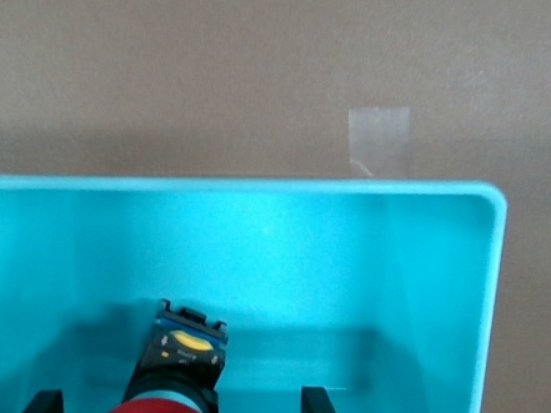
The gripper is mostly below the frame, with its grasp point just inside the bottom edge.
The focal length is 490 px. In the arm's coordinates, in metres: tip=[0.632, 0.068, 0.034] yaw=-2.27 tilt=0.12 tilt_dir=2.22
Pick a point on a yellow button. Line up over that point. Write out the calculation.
Yellow button: at (191, 342)
Going straight down, the gripper lands at: (183, 406)
Gap right in the image: about 0.003 m
Gap up in the image: about 0.022 m
Image right, in the arm's axes = (cos(yaw), sin(yaw)) = (cos(-2.27), sin(-2.27)) = (-0.644, -0.765)
Image up, in the arm's axes = (-sin(yaw), cos(yaw)) = (0.765, -0.644)
Move = gap right * image right + gap up * image up = 0.003 * (-0.644, -0.765) + 0.022 * (0.765, -0.644) = (0.015, -0.016) m
New position = tip + move = (0.632, 0.068) + (0.015, -0.016) = (0.647, 0.052) m
Distance to move = sqrt(0.015^2 + (-0.016)^2) = 0.022 m
Lined up already (within 0.02 m)? 0.022 >= 0.02, so no
